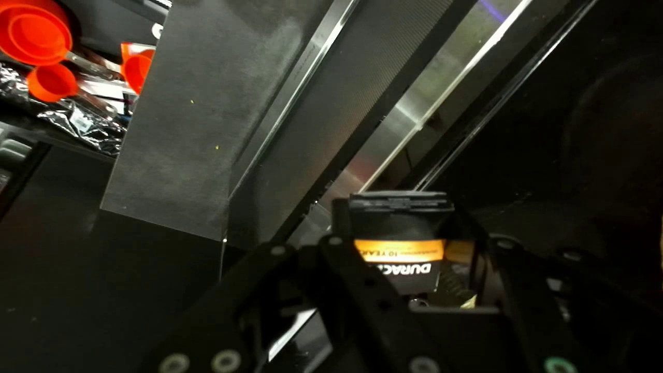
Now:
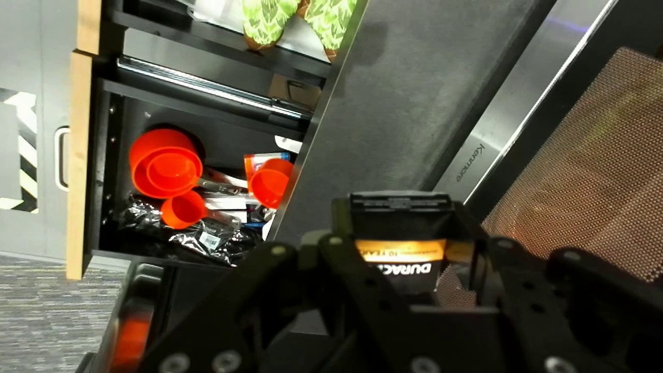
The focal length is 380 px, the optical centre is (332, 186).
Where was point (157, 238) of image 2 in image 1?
[24, 110]
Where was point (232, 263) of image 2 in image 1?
[103, 149]
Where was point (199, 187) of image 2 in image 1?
[73, 65]
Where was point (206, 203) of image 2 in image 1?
[81, 84]
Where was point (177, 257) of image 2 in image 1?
[46, 132]
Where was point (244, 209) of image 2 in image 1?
[121, 99]
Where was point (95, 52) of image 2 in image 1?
out of view
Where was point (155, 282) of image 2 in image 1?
[19, 158]
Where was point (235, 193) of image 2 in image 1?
[110, 78]
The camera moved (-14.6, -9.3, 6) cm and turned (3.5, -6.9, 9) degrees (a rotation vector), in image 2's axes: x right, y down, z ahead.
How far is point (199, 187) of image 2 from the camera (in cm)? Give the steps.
In image 1: (73, 65)
Lens distortion: small
Without the rotation = (73, 65) rotated by (-3.5, 6.9, -9) degrees = (126, 132)
Parallax in x = 126 − 199 = -73 px
Pixels from centre = 126 − 332 = -206 px
Depth = (focal length × move right − pixels from centre × move ahead) / parallax = (380 × (-14.6) − (-206) × 6) / (-73) = (-5548 − (-1236)) / (-73) = -4312 / (-73) = 59.1 cm
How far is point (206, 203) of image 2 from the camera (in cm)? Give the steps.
In image 1: (81, 84)
Lens distortion: small
Without the rotation = (81, 84) rotated by (-3.5, 6.9, -9) degrees = (135, 148)
Parallax in x = 135 − 206 = -71 px
Pixels from centre = 135 − 332 = -197 px
Depth = (focal length × move right − pixels from centre × move ahead) / parallax = (380 × (-14.6) − (-197) × 6) / (-71) = (-5548 − (-1182)) / (-71) = -4366 / (-71) = 61.5 cm
